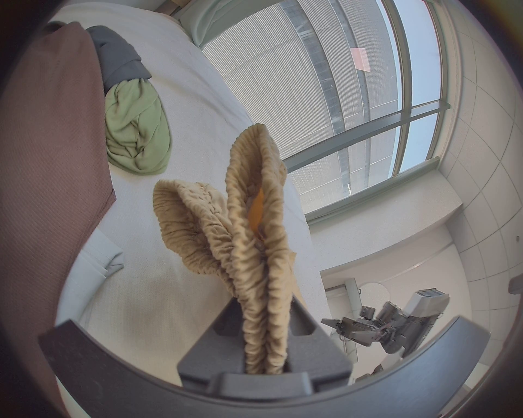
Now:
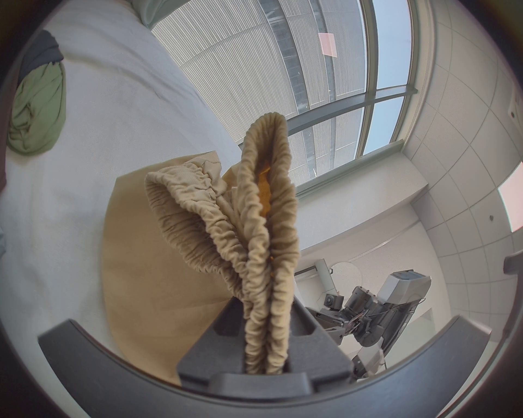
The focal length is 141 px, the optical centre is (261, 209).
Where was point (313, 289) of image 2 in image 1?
[340, 308]
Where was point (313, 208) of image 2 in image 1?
[347, 225]
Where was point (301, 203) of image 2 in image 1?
[334, 221]
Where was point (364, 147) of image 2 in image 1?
[400, 165]
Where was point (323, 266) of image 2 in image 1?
[353, 285]
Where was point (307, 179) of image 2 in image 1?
[342, 196]
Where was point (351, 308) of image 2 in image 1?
[381, 319]
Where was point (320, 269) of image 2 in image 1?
[350, 288]
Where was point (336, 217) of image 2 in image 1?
[369, 236]
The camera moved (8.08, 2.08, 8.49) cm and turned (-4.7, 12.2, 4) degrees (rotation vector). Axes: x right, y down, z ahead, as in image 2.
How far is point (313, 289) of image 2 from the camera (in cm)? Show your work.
Same point in image 1: (340, 308)
Lens distortion: too large to triangulate
Estimated depth ~ 223.5 cm
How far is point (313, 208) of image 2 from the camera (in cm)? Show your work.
Same point in image 1: (347, 225)
Lens distortion: too large to triangulate
Estimated depth ~ 200.3 cm
